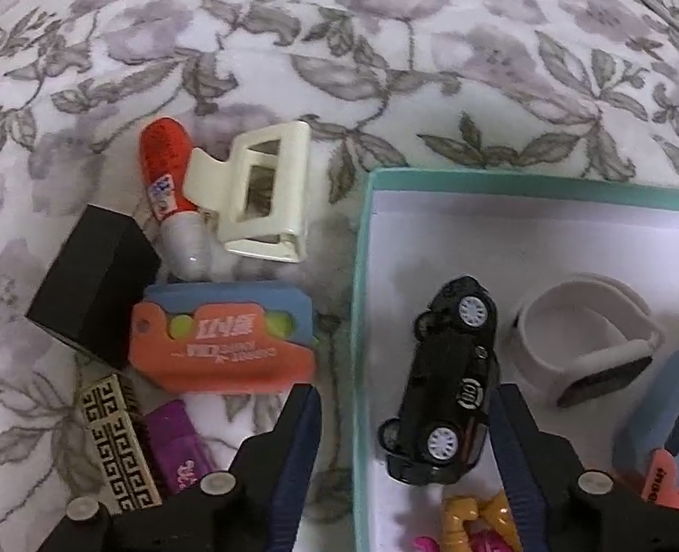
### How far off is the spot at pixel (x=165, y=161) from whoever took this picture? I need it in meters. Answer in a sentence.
The distance from the camera to the spot at pixel (x=165, y=161) is 0.186 meters.

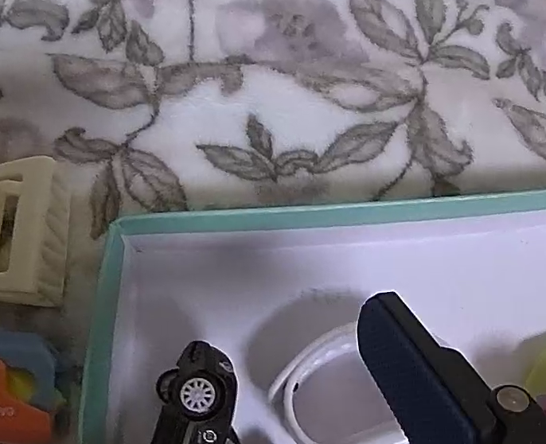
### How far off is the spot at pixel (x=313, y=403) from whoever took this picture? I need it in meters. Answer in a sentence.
The distance from the camera to the spot at pixel (x=313, y=403) is 0.163 meters.

